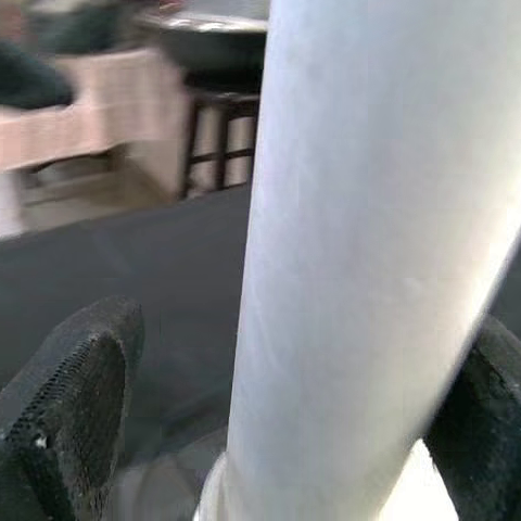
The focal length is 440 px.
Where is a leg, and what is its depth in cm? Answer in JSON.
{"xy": [370, 250], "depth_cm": 5.3}
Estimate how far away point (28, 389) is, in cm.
6.5
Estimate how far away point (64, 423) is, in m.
0.06
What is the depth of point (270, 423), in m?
0.07
